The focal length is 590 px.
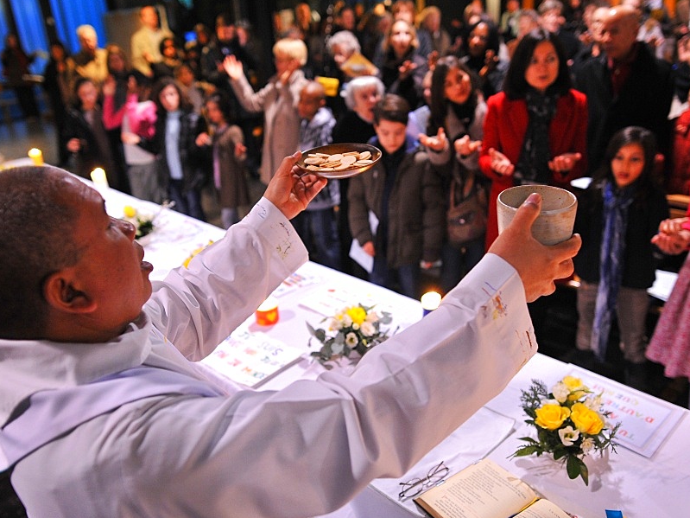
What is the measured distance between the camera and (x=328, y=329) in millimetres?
2002

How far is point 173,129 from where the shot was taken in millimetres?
4636

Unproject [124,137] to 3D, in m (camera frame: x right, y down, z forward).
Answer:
(-1.82, -1.01, 4.83)

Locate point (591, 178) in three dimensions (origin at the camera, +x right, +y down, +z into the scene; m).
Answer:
(1.22, -0.40, 2.89)

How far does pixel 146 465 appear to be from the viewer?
2.56 ft

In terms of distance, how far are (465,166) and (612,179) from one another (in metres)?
0.75

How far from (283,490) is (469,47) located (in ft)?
18.6

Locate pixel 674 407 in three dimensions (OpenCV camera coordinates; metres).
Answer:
(0.93, 0.42, 1.65)

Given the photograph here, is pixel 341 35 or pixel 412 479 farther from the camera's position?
pixel 341 35

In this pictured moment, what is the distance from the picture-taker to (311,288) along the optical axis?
8.19 ft

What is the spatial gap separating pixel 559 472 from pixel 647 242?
5.24ft

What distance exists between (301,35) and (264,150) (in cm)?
416

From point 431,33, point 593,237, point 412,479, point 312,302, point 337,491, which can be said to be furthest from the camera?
point 431,33

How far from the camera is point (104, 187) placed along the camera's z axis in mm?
3766

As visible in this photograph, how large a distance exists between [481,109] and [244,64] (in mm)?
4255

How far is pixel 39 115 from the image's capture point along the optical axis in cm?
1228

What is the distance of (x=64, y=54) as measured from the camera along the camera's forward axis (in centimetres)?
840

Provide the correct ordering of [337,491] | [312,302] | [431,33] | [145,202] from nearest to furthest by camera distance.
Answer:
[337,491]
[312,302]
[145,202]
[431,33]

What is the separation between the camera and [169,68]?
21.9 ft

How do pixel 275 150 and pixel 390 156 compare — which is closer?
pixel 390 156

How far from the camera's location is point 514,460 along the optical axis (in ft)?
4.97

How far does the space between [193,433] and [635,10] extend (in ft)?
11.1

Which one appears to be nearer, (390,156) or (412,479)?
(412,479)
